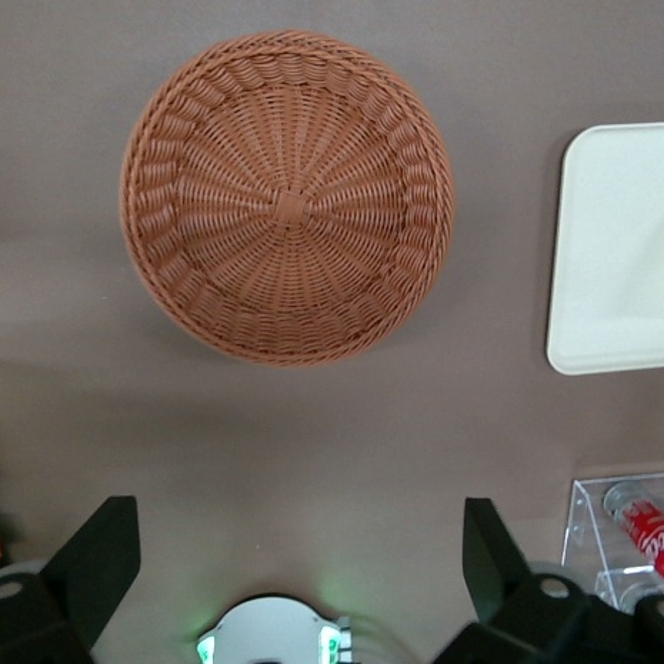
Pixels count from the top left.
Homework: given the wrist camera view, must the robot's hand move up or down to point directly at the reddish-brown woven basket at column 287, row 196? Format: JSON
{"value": "up"}
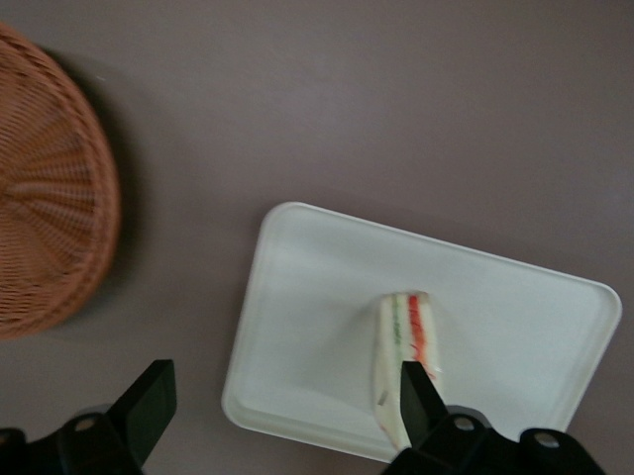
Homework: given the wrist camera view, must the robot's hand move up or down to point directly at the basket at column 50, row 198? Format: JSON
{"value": "up"}
